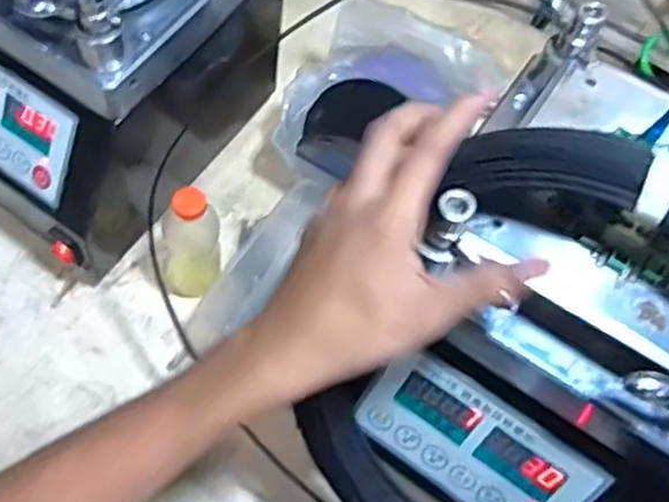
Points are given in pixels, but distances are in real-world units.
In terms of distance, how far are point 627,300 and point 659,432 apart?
0.075m

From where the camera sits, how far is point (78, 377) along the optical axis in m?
0.623

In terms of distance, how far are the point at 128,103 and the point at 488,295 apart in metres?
0.298

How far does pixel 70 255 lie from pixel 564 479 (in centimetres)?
42.7

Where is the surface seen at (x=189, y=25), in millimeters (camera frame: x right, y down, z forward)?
(-112, -172, 541)

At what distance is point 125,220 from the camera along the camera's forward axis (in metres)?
0.700

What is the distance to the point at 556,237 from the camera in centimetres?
42.3

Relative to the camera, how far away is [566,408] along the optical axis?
0.510 m

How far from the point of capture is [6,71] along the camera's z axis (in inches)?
21.39

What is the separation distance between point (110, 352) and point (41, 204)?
0.150m

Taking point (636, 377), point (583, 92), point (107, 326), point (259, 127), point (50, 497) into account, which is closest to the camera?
point (50, 497)

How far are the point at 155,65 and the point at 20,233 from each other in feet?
0.876

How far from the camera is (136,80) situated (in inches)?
19.89

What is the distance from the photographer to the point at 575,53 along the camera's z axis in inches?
19.34

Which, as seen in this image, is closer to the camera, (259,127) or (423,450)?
(423,450)

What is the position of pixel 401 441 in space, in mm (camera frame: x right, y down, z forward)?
(45, 133, 512)

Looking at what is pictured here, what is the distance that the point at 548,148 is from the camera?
39.9cm

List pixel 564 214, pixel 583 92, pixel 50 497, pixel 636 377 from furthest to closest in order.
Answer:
1. pixel 583 92
2. pixel 564 214
3. pixel 636 377
4. pixel 50 497

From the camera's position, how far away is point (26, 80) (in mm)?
535

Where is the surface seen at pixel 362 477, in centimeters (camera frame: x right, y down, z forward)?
(1.8, 15.3, 49.2)

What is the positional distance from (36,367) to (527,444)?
16.38 inches

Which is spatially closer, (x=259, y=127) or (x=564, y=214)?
(x=564, y=214)

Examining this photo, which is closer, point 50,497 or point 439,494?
point 50,497
